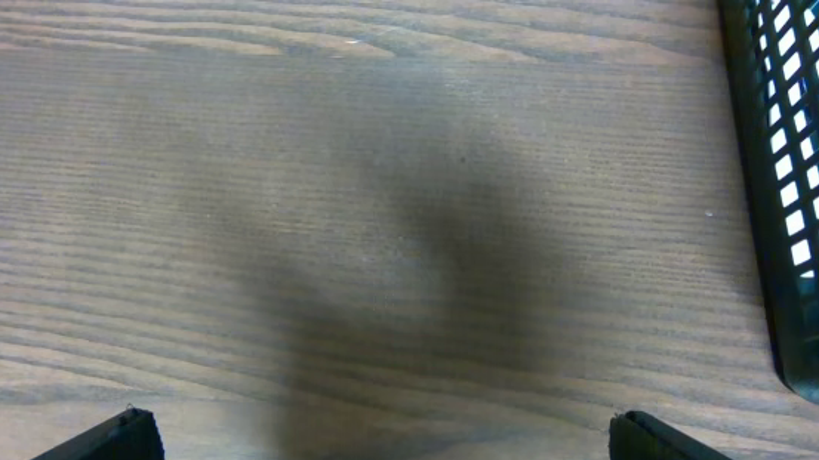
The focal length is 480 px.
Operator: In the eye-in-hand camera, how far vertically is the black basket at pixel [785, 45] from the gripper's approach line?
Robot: Up by 6.8 centimetres.
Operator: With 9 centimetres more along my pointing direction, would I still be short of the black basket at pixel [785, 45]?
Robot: Yes.
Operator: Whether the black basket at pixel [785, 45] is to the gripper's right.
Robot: Yes.
